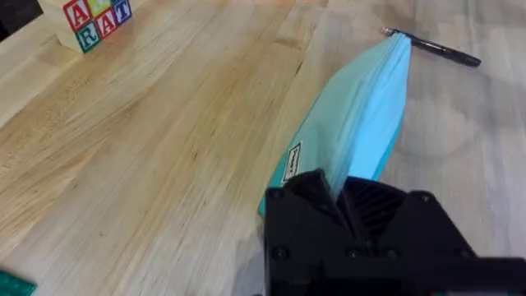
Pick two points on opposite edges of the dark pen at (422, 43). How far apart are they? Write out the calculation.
Actual span ≈ 14.0 cm
Edges: (381, 29), (479, 64)
Apparent span = √((479 - 381)² + (64 - 29)²) = 104 px
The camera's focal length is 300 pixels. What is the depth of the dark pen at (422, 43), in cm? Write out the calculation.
Distance = focal length · actual span / apparent span = 300 · 14.0 / 104 = 40.4 cm
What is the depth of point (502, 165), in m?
0.325
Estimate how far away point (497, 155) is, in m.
0.331
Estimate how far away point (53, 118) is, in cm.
28.9
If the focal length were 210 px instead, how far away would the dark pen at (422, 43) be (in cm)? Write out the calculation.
Distance = focal length · actual span / apparent span = 210 · 14.0 / 104 = 28.3 cm
